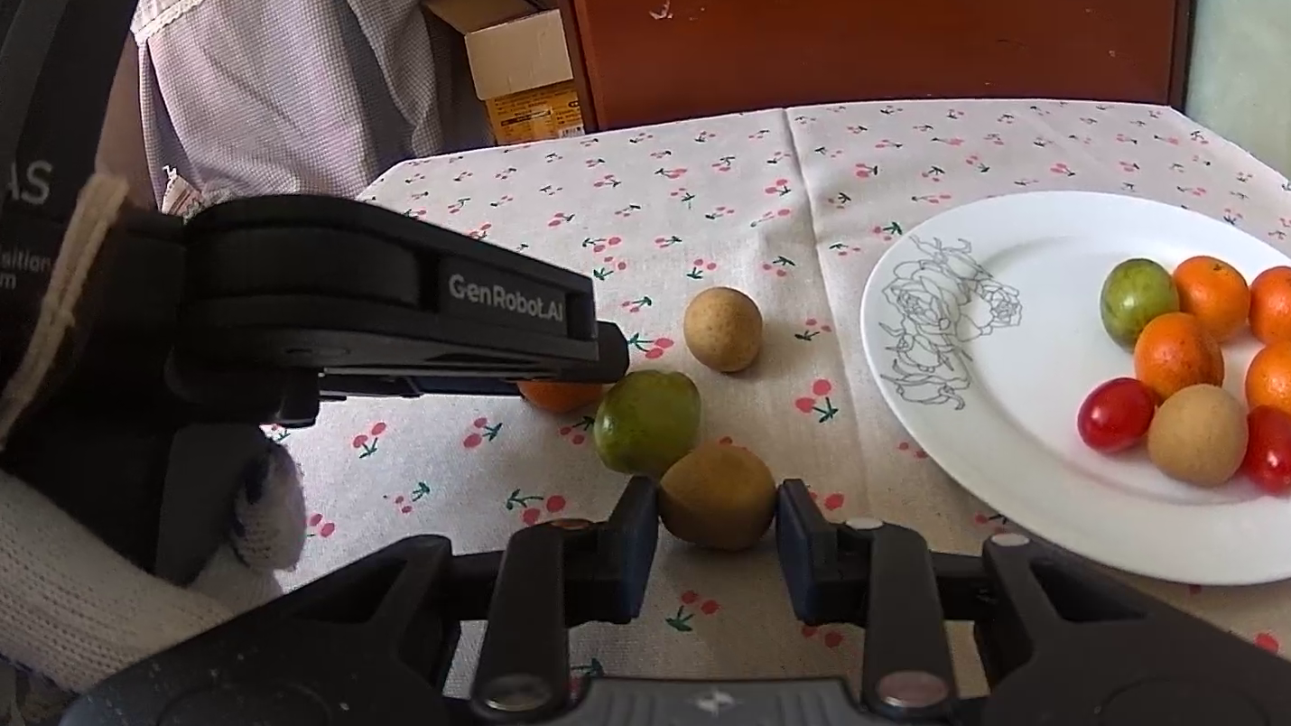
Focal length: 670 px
Input: Between the small tan fruit at (724, 321) and the green fruit at (649, 415), which is at greater depth?
A) the small tan fruit B) the green fruit
Output: A
Input: how wide would u say the small tan fruit at (724, 321) is
A) 2.6 cm B) 5.3 cm C) 10.8 cm
Output: A
Input: Of the two, the white plate at (985, 342) and the tan round fruit at (1201, 428), which is closest to the camera?
A) the white plate B) the tan round fruit
Output: B
